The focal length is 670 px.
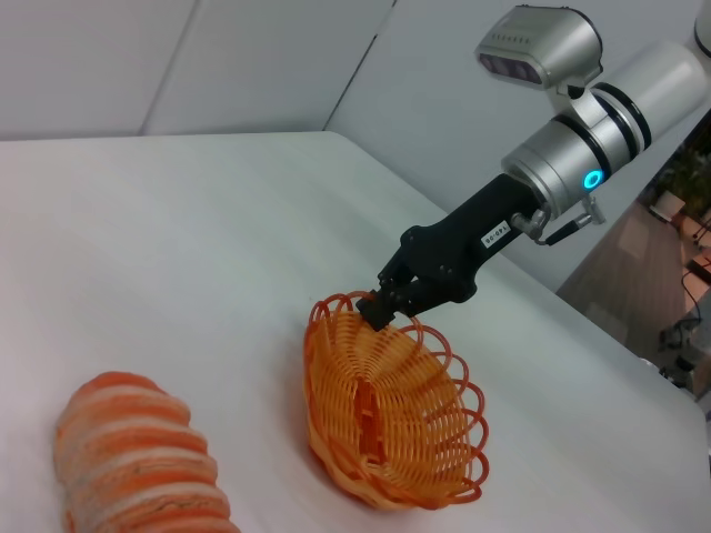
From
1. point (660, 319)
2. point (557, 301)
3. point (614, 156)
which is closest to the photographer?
point (614, 156)

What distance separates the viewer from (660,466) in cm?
60.6

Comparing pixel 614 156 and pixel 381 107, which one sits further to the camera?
pixel 381 107

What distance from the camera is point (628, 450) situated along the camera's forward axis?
59.9 cm

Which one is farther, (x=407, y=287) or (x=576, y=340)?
(x=576, y=340)

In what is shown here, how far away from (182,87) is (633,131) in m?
0.385

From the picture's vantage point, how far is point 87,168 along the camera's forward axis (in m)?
0.506

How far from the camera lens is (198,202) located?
55.5cm

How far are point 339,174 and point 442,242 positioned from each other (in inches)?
15.31

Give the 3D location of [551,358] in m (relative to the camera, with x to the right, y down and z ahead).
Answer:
(0.202, 0.088, 0.677)

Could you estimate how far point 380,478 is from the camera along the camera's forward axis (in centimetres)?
36.7

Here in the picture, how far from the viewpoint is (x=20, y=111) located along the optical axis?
478 millimetres

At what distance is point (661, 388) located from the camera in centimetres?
77.6

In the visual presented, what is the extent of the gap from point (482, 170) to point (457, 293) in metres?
0.481

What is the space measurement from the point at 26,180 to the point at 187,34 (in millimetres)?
195

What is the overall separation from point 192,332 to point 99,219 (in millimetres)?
113

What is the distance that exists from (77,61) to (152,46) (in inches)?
2.82

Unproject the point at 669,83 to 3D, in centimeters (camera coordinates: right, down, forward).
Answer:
(19.1, -11.1, 40.6)

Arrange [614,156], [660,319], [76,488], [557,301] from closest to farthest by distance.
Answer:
[76,488]
[614,156]
[557,301]
[660,319]

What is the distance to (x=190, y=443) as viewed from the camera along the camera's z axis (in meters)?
0.299

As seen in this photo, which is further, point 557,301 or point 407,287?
point 557,301

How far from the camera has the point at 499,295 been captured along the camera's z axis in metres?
0.743

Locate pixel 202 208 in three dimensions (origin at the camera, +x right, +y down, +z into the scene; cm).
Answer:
(-11.8, -5.0, 55.0)
